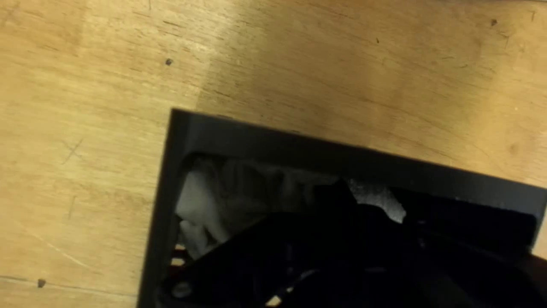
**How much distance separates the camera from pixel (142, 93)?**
20.4 cm

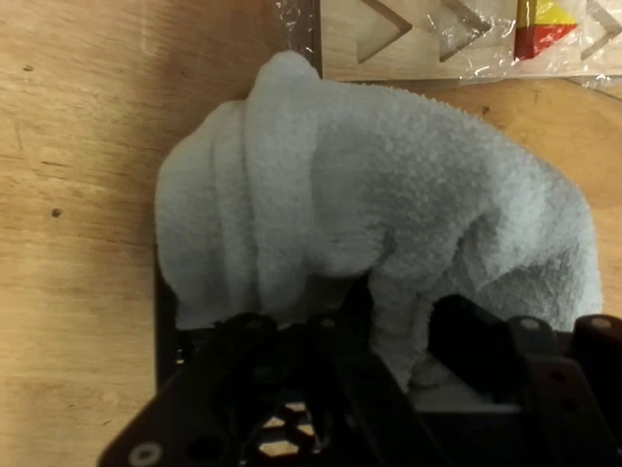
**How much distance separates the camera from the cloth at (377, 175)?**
14.4 cm

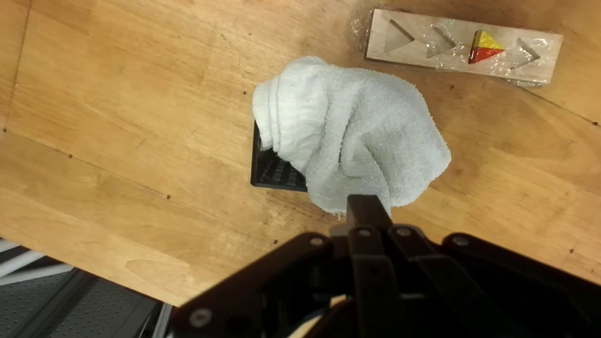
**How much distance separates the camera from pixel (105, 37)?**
40.8 cm

